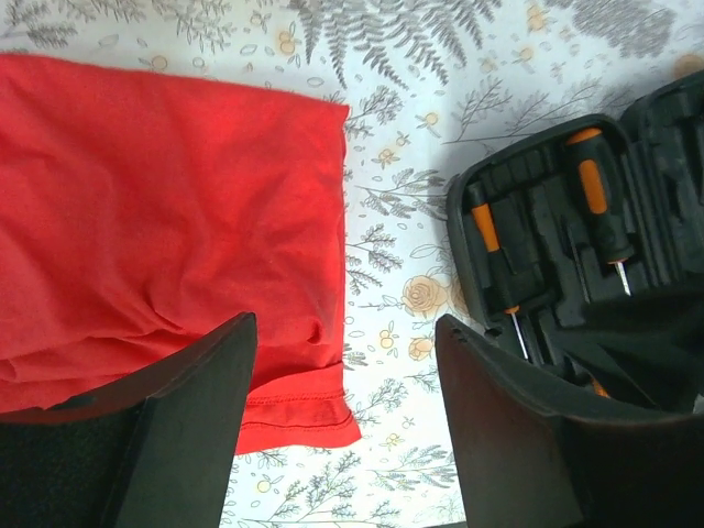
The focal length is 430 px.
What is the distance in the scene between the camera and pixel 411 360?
0.306 m

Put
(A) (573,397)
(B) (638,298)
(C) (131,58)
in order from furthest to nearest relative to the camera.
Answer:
(C) (131,58) → (B) (638,298) → (A) (573,397)

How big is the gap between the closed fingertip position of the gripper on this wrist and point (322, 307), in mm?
98

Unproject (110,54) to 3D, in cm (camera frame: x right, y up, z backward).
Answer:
(-14.3, 12.6, -24.7)

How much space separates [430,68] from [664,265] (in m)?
0.224

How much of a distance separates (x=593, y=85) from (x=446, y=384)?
11.69 inches

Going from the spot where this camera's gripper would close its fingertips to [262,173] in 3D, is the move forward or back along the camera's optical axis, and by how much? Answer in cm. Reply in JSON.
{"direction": "forward", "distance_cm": 9.9}

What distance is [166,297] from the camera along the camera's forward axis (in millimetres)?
236

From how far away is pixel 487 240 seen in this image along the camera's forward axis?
28.3cm

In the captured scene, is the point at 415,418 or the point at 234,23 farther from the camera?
the point at 415,418

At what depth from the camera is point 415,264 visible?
0.986 ft

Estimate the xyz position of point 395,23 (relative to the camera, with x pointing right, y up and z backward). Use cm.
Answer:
(2.7, 16.4, -28.3)

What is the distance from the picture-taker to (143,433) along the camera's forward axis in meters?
0.070

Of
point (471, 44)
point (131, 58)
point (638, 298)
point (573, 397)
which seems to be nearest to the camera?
point (573, 397)

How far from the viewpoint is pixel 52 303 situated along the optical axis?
222 mm

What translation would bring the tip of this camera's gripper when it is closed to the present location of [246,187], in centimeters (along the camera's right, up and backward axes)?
(-5.9, 6.6, -9.9)

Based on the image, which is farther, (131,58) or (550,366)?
(550,366)

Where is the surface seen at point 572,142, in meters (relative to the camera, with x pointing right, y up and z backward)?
(0.149, 0.088, -0.291)

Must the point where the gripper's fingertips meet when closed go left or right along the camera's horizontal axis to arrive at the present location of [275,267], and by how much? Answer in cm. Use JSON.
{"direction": "left", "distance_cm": 4.0}

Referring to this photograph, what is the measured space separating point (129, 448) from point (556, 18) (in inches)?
14.56

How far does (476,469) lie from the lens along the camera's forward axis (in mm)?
102

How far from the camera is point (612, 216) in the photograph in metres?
0.298

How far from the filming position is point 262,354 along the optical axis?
26.7 cm

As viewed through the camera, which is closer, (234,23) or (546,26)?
(234,23)

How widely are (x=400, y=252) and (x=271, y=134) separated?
116mm

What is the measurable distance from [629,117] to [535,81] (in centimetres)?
7.4

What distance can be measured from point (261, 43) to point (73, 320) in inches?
7.72
